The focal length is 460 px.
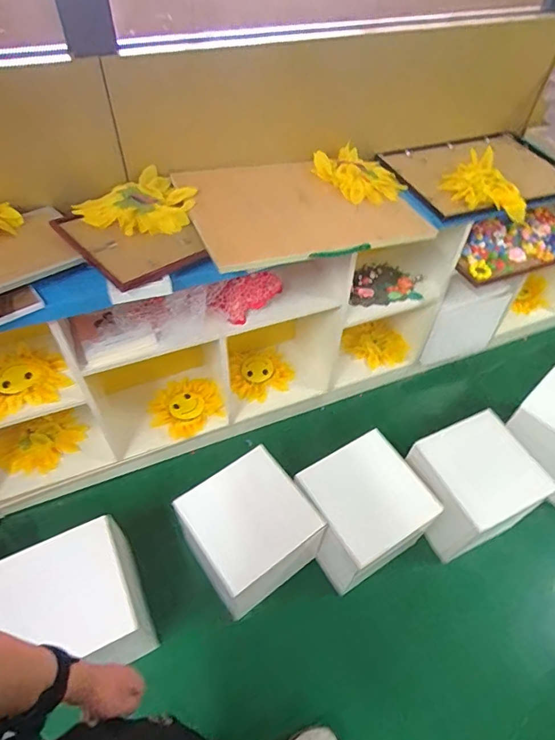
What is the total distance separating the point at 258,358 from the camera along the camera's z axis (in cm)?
182.6

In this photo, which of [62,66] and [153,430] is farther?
[153,430]

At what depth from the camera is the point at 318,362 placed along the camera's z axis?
1691 millimetres

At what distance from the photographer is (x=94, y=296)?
103.3cm

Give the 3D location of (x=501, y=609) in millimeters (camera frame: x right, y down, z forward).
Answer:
(704, 752, 1440)

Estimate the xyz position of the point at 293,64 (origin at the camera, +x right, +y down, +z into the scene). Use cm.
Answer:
(4.4, -85.4, 128.0)

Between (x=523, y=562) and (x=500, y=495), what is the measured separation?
8.83 inches

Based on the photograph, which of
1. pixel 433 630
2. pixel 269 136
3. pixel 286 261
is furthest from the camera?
pixel 269 136

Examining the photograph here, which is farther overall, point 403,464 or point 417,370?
point 417,370

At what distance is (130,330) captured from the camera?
123.1 cm

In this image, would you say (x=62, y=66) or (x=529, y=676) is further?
(x=529, y=676)

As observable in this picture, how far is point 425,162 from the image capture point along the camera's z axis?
136.6 cm

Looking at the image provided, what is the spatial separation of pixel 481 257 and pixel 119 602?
1461 millimetres

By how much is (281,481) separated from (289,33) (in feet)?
3.929

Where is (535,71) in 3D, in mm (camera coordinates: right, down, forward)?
(837, -967, 1482)

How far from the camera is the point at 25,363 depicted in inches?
52.74

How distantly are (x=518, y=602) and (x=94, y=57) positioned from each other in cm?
194.2

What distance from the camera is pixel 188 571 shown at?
157.4 centimetres

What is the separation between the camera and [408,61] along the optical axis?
1400 mm

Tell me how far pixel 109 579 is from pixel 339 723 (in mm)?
854

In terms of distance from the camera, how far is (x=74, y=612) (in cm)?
109.0

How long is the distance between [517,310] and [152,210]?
166.4 cm

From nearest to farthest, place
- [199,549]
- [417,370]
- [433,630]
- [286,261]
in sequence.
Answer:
[286,261] → [199,549] → [433,630] → [417,370]
